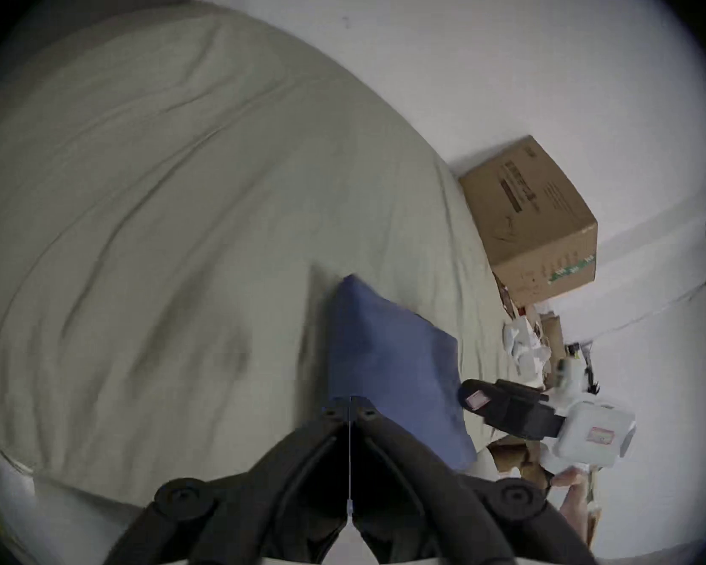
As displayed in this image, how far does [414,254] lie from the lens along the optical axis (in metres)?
0.387

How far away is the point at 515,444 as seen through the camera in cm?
99.1

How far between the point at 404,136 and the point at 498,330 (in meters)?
0.698

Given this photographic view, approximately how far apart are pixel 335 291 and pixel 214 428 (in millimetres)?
161

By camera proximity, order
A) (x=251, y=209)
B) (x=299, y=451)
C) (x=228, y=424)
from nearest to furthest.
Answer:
(x=299, y=451) < (x=228, y=424) < (x=251, y=209)

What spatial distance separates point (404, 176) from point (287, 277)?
1.428 feet

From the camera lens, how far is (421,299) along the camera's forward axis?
351 millimetres

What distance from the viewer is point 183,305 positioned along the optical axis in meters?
0.136

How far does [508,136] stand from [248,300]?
1.359 metres

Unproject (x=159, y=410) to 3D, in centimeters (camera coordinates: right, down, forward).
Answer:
(-11.6, 7.4, 10.0)

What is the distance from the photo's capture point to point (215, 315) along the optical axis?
15.0cm

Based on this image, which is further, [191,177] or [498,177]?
[498,177]

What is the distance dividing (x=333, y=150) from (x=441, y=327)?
327 millimetres

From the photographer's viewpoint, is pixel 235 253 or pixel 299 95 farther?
pixel 299 95

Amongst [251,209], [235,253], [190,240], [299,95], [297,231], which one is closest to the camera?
[190,240]

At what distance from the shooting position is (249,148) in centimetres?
22.7

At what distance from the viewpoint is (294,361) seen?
0.586ft

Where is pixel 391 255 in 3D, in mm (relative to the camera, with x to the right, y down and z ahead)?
(54, -38, 337)

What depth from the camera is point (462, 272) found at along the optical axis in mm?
543

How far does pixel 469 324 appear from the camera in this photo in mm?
462

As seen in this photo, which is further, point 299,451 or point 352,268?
point 352,268

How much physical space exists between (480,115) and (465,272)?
0.866 metres

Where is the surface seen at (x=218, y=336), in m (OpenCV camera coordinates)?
(-0.092, 0.036, 0.145)
